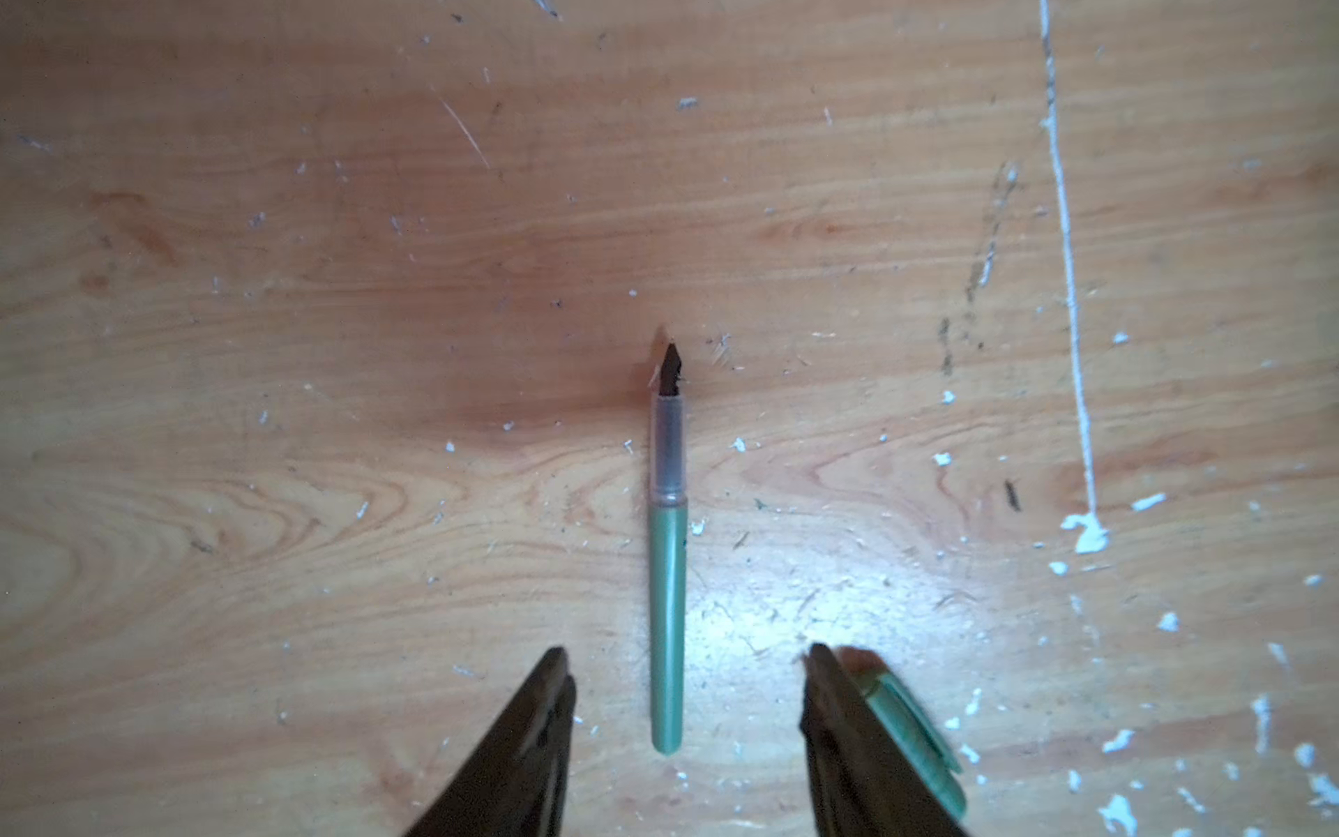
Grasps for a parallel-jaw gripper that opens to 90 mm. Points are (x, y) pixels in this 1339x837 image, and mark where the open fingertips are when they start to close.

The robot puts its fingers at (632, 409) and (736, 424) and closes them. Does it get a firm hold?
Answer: No

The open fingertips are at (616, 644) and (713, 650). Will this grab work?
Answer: Yes

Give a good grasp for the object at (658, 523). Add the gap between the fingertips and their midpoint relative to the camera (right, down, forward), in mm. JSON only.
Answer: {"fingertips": [[613, 555], [721, 553]], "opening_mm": 34, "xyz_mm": [-4, 44, 147]}

